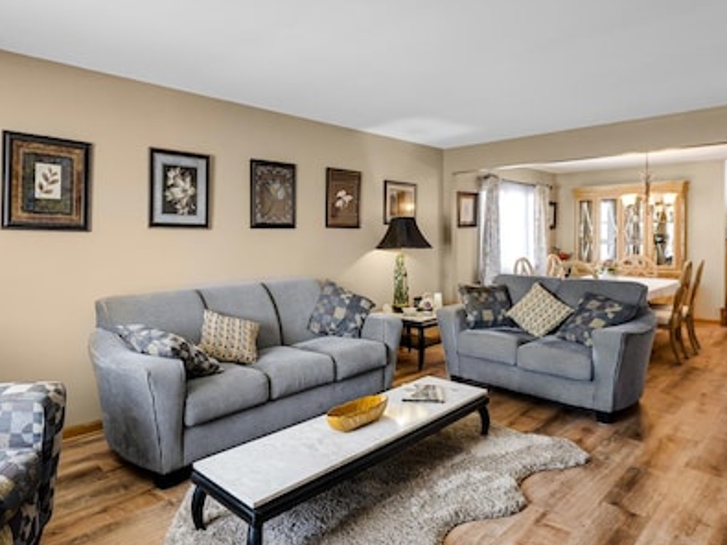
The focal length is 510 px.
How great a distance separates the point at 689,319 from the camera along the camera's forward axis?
18.5 feet

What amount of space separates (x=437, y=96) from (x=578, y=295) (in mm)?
1983

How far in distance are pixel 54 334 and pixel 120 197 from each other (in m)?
0.97

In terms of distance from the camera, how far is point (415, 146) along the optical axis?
572 cm

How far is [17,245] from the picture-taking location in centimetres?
293

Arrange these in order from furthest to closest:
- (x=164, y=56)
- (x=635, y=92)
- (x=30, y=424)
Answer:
(x=635, y=92)
(x=164, y=56)
(x=30, y=424)

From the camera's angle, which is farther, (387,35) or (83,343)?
(83,343)

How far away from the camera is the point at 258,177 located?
4.15 m

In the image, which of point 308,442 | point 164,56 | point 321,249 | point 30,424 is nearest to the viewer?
point 30,424

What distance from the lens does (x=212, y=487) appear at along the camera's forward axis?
201 centimetres

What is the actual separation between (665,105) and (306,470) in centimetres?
406

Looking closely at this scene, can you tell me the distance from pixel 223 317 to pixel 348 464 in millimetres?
1579

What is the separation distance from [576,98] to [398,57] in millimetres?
1708

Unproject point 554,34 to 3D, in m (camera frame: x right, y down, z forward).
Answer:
(1.02, -1.29, 2.72)

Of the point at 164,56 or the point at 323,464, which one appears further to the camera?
the point at 164,56

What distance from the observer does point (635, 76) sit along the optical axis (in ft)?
11.3

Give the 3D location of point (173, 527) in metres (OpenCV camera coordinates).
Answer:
(-0.83, 1.11, 2.22)

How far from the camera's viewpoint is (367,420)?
2551 mm

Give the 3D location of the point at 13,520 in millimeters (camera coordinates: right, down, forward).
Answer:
(-1206, 849, 1723)

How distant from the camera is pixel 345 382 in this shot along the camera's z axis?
11.7 ft

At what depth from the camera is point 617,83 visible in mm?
3593

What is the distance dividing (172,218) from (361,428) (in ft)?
6.97

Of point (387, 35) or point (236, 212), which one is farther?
point (236, 212)
